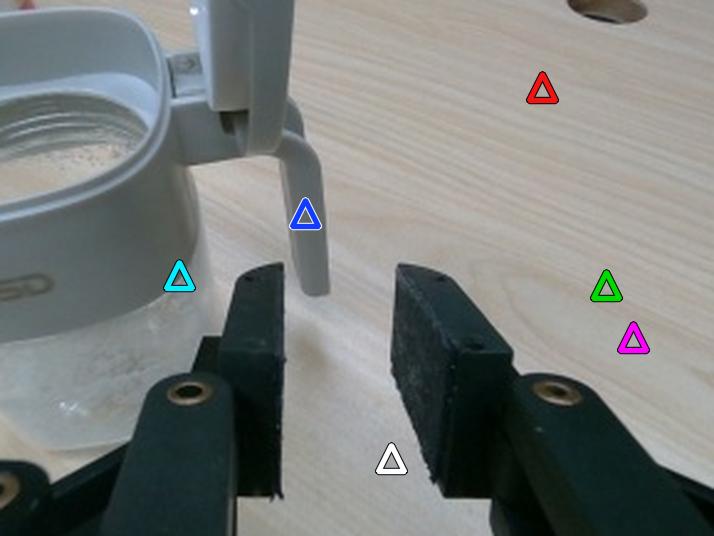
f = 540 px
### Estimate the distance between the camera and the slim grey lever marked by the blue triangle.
~6.0 in

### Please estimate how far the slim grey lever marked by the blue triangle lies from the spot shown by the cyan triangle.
~1.7 in

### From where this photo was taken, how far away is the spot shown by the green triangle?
~8.7 in

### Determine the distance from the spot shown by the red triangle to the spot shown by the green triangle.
~5.4 in

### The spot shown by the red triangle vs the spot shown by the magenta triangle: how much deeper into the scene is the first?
~4.0 in

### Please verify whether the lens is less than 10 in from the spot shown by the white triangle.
yep

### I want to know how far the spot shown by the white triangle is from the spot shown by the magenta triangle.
~4.0 in

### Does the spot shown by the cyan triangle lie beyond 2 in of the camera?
yep

